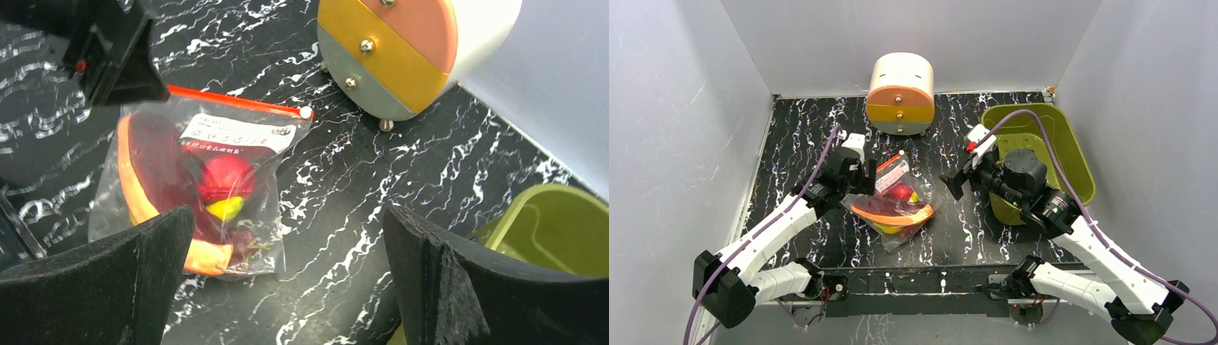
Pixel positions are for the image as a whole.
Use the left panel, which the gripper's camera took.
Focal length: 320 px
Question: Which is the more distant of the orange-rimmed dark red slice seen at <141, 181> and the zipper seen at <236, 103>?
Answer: zipper

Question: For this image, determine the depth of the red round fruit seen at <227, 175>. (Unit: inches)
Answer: 15.5

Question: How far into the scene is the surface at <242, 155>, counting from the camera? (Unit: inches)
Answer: 16.1

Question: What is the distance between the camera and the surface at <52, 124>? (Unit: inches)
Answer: 18.4

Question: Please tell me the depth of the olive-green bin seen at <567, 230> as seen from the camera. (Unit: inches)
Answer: 15.1

